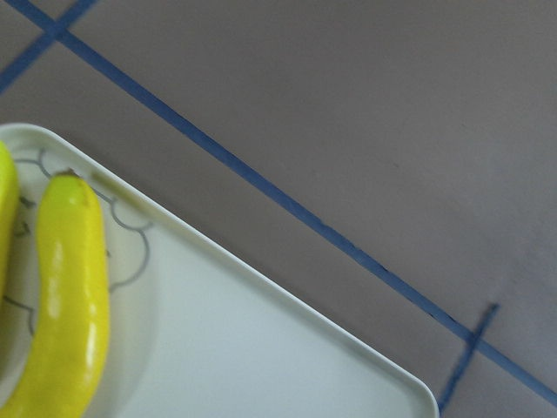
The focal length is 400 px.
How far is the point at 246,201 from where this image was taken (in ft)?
0.966

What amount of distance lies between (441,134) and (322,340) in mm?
199

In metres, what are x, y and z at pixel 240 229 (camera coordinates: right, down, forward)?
(-0.027, 0.013, 0.291)

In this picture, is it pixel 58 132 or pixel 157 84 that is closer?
pixel 58 132

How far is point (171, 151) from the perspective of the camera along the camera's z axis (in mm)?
284

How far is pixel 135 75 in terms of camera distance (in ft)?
0.928

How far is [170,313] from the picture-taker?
270 mm

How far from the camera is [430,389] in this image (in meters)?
0.317

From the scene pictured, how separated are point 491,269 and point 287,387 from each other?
0.654 feet

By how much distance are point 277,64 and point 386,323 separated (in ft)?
0.712

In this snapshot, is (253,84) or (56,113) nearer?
(56,113)

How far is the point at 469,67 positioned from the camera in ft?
1.189

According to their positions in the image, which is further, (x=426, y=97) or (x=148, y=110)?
(x=426, y=97)

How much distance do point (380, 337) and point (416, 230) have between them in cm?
9.0

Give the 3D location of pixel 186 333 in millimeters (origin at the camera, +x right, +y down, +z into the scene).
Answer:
(-62, 82, 271)

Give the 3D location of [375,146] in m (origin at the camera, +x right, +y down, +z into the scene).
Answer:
(0.078, -0.052, 0.328)

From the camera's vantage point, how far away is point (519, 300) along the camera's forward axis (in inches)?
13.76

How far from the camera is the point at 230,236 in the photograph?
0.288 m

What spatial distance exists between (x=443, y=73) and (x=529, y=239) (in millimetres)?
166

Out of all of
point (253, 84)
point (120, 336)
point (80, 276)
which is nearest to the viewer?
point (80, 276)

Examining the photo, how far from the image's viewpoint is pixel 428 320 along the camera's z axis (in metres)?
0.323

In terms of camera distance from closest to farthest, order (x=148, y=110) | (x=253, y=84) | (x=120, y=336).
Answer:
(x=120, y=336)
(x=148, y=110)
(x=253, y=84)

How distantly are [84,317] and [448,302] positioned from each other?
0.269m
